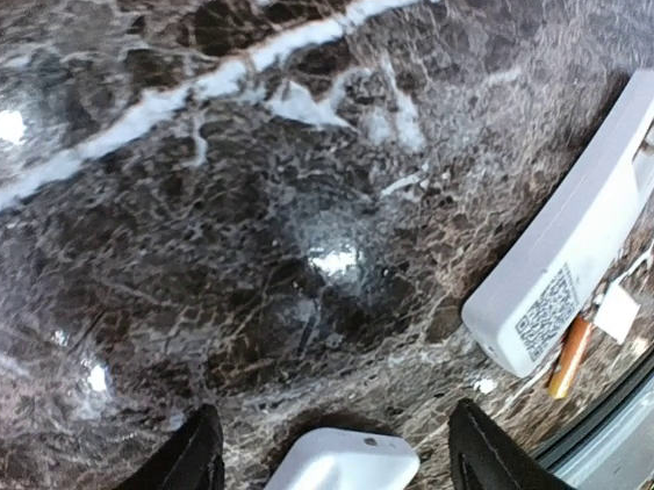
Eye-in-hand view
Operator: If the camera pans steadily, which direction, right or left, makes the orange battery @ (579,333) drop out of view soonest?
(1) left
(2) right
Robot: 1
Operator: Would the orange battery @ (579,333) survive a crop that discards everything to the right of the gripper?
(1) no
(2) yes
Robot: 1
